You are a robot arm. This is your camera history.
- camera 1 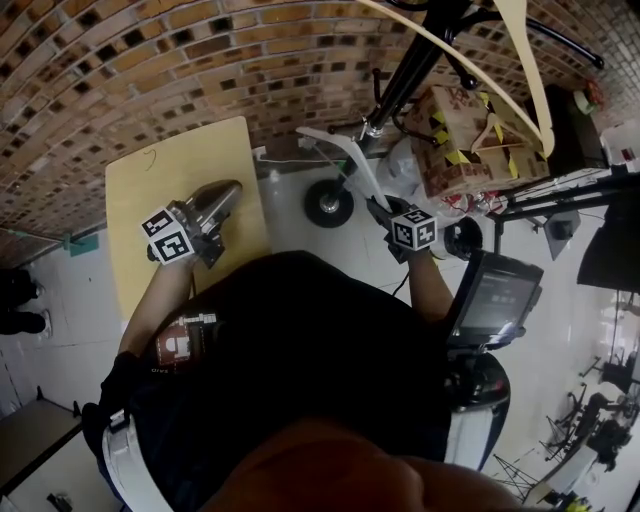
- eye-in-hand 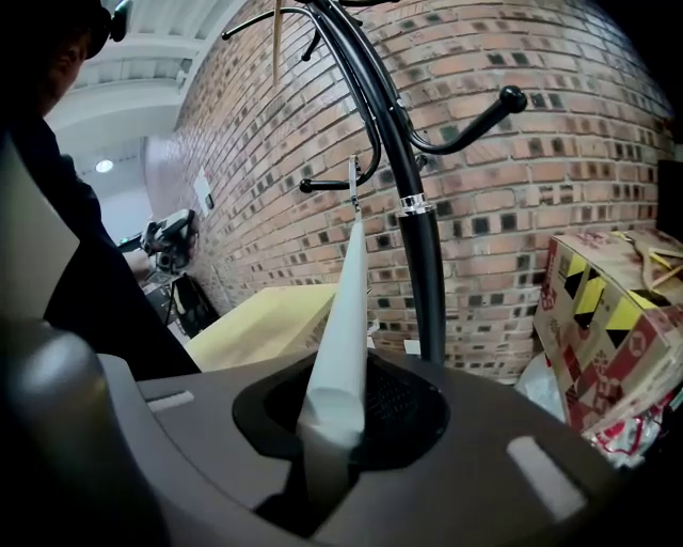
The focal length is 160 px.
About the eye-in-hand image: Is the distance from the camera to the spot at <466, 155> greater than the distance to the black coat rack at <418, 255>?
Yes

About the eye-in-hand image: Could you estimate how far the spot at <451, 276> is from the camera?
Looks like 42.3cm.

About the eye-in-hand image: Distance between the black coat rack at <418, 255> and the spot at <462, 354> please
Best guess: 62.3cm.

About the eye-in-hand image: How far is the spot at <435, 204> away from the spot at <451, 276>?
I get 21.3cm.

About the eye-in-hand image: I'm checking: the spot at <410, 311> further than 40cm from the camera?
Yes

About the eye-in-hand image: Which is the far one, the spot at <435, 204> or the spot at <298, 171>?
The spot at <298, 171> is more distant.

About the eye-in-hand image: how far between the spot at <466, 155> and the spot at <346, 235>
They're about 40.8cm apart.

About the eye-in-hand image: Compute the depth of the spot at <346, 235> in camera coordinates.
Approximately 52.9cm.

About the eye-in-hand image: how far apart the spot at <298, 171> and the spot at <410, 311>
Roughly 64.0cm.

